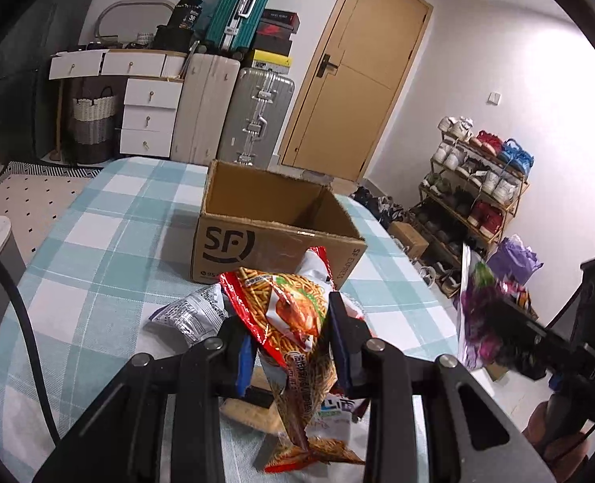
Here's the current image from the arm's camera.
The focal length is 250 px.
[request] Measure the spot at (x=410, y=350) to the spot at (x=463, y=157), straight line.
1) 1.7 meters
2) 3.5 meters
3) 14.6 meters
4) 7.2 meters
[reply] 1)
[request] Range to the spot at (x=480, y=148)?
1) 0.9 meters
2) 1.9 meters
3) 1.3 meters
4) 0.6 meters
[reply] 3)
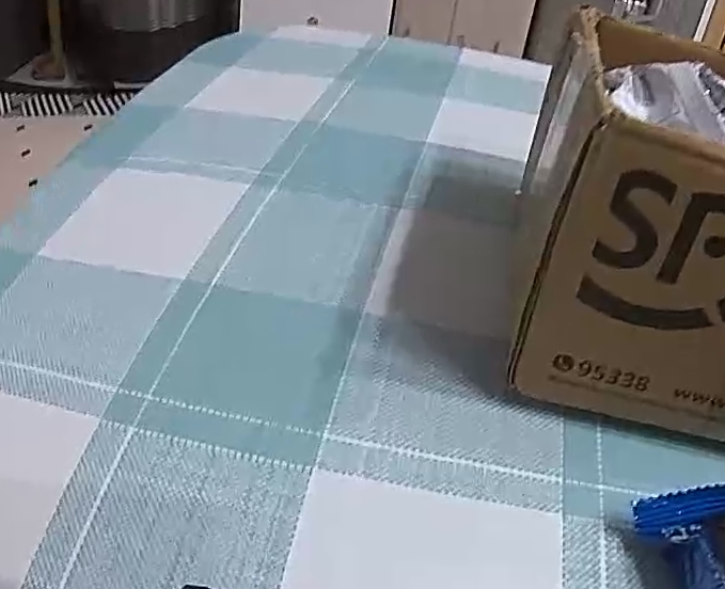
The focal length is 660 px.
[request] Measure the spot at (x=557, y=588) to the spot at (x=673, y=206), straight line. Round it.
[reply] 0.1 meters.
[request] Range to the spot at (x=230, y=526)? Round it.
[reply] 0.2 meters.
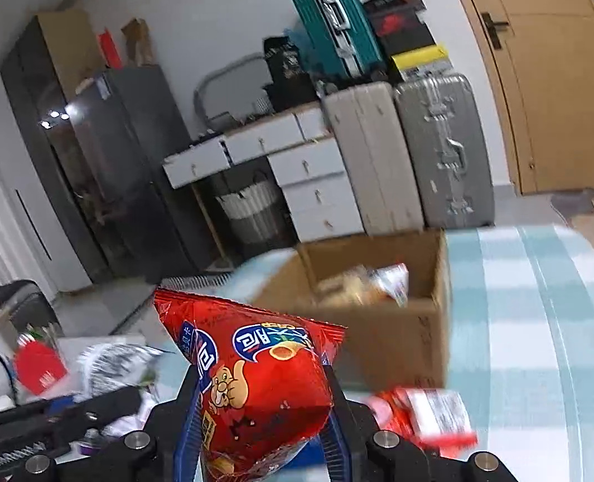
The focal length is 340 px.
[request] Measure the spot at (x=371, y=259) to the spot at (x=202, y=113), straight line.
1) 0.6 meters
2) 0.9 meters
3) 1.4 meters
4) 2.1 meters
[reply] 4)
[request] Range to the spot at (x=173, y=11)?
1) 1.4 meters
2) 3.9 meters
3) 2.8 meters
4) 2.0 meters
[reply] 4)
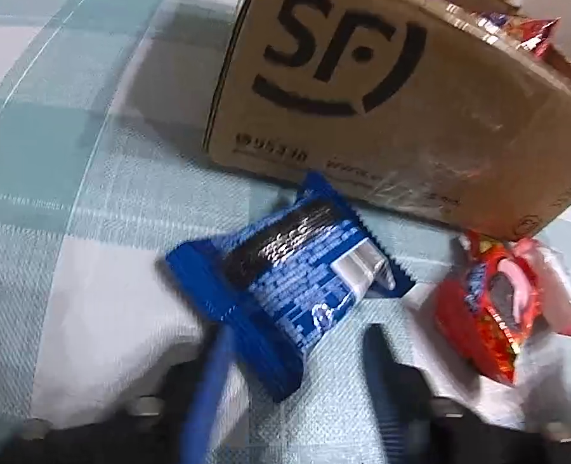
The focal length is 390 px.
[request] Measure the spot at (x=339, y=401) to the spot at (x=81, y=323), straight line. Round it.
[reply] 0.1 meters.
